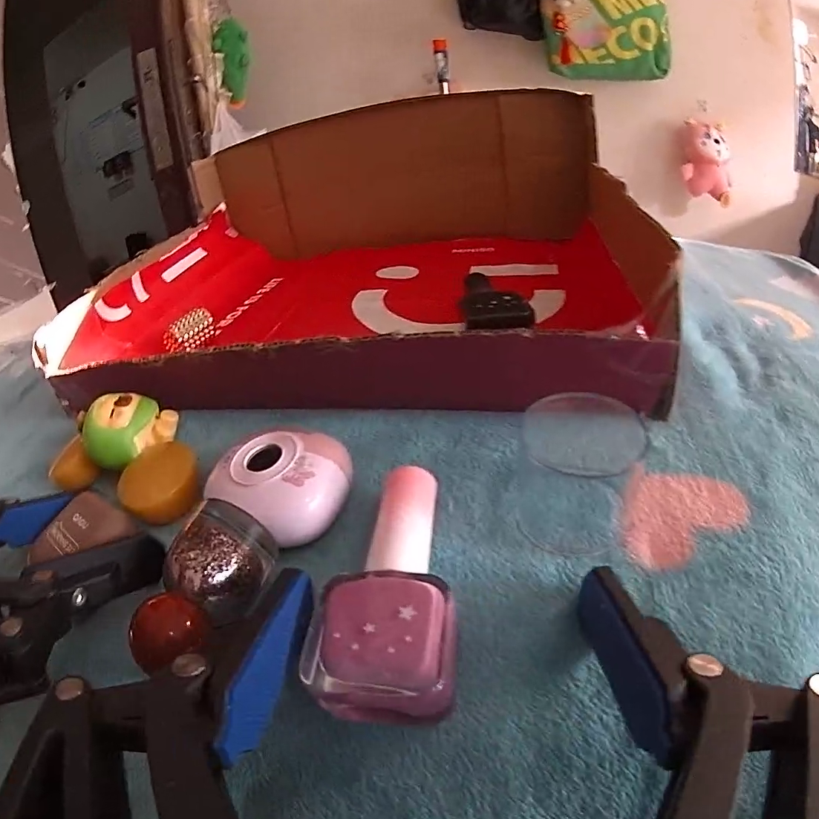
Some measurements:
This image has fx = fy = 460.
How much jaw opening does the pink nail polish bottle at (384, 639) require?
I'd put it at 31 mm.
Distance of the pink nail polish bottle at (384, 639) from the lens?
Depth: 92 mm.
